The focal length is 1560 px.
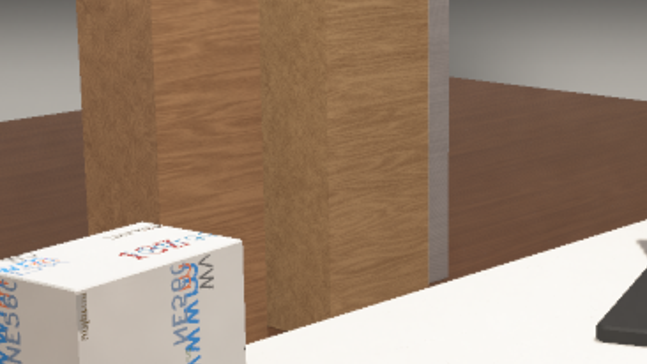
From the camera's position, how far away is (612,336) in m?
1.034

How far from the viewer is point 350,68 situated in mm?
2968

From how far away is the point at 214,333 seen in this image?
66.6cm

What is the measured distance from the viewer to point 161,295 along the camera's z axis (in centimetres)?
63.8
